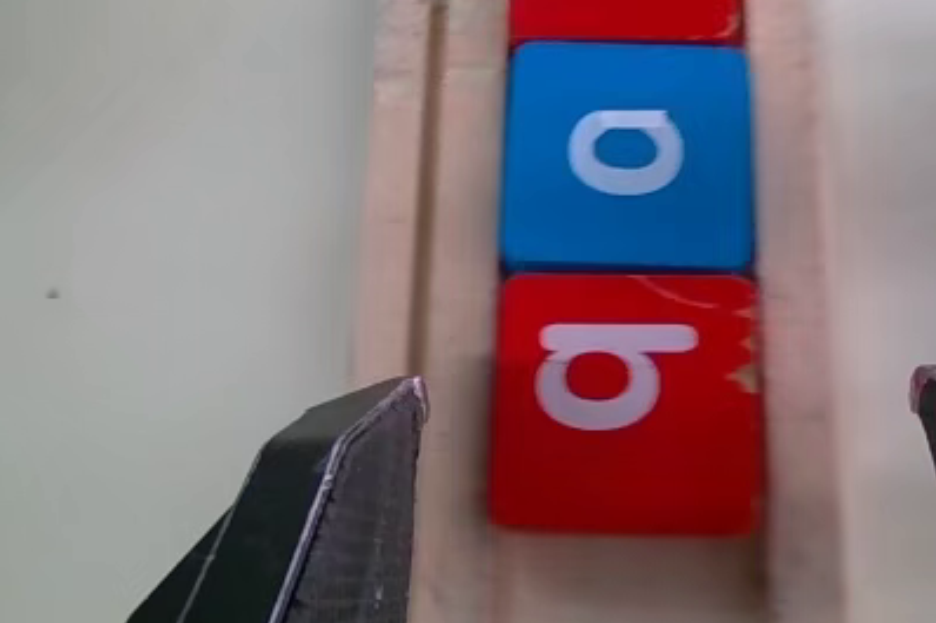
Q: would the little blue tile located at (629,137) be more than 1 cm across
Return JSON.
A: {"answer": true}
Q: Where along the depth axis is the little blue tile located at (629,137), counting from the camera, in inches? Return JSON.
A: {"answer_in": 5.0}
